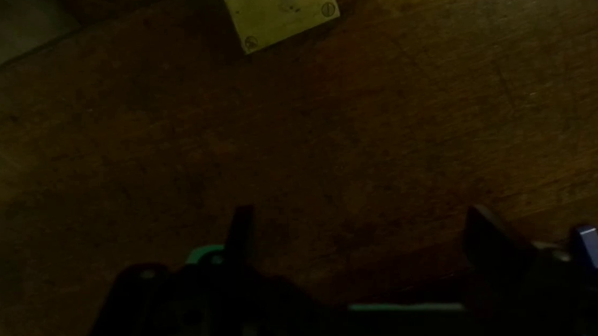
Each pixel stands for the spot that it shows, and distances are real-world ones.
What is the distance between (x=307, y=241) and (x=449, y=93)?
0.181 m

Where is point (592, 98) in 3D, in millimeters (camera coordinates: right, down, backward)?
(238, -56, -324)

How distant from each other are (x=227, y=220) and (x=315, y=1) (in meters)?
0.203

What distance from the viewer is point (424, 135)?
13.18 inches

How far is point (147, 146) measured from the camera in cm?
33.9

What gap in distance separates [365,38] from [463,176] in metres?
0.148

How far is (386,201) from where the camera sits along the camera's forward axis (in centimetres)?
35.7

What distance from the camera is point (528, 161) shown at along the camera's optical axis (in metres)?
0.343

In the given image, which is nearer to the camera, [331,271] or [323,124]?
[323,124]

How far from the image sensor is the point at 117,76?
0.318 metres

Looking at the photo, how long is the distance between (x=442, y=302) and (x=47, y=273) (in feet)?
1.314

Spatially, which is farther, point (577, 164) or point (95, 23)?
point (577, 164)

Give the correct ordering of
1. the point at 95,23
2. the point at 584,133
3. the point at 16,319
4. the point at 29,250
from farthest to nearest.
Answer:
1. the point at 16,319
2. the point at 29,250
3. the point at 584,133
4. the point at 95,23

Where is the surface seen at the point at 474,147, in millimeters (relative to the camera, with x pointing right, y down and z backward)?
(150, -18, -339)

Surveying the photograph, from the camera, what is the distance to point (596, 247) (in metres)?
0.354

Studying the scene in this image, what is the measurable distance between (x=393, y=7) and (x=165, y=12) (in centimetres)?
17.4

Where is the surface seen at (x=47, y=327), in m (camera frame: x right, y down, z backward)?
(-0.275, 0.174, -0.421)

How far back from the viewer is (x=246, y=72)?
12.47 inches

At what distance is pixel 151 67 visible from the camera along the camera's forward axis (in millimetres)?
315

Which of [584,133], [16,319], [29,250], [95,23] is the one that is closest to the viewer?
[95,23]

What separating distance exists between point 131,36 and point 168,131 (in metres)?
0.080

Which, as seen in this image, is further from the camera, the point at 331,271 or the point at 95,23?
the point at 331,271

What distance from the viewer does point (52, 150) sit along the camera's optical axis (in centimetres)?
34.4
